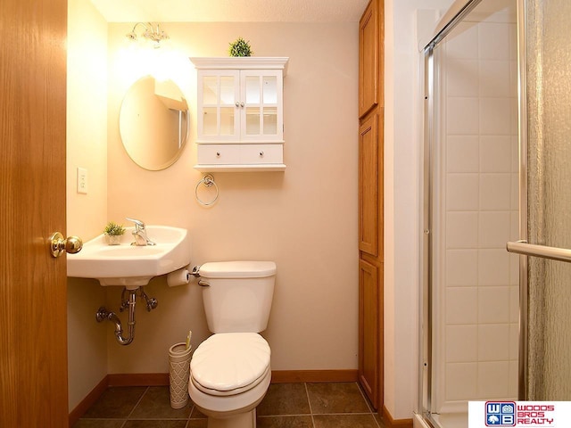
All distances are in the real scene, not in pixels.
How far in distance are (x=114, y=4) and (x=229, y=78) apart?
0.74 m

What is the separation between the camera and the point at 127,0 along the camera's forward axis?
1.50 metres

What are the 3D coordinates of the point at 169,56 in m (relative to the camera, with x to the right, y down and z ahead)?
(-0.69, -0.93, 1.68)

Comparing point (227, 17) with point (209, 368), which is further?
point (227, 17)

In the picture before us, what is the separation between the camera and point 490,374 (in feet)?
4.10

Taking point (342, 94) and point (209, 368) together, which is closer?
point (209, 368)

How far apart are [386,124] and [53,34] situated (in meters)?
1.25

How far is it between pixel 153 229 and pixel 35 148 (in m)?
1.00

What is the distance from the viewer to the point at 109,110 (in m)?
1.70

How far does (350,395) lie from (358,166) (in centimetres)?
130

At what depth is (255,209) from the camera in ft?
5.60

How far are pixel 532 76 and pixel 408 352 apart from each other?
1.12 m

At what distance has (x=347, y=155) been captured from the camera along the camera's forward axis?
1.72 metres

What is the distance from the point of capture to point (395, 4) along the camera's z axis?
4.10 ft

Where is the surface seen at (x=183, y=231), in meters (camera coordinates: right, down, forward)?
(-0.59, 0.10, 1.65)

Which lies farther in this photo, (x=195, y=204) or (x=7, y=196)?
(x=195, y=204)

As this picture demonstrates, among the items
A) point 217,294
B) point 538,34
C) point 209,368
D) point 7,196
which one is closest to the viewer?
point 7,196

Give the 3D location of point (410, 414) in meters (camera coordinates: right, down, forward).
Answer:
(0.56, 0.89, 1.27)

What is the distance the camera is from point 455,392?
4.06 feet

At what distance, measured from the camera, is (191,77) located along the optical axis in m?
1.69

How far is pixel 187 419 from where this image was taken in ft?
4.61

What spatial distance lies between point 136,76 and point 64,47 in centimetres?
93

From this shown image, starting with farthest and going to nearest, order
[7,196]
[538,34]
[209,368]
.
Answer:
[209,368]
[538,34]
[7,196]
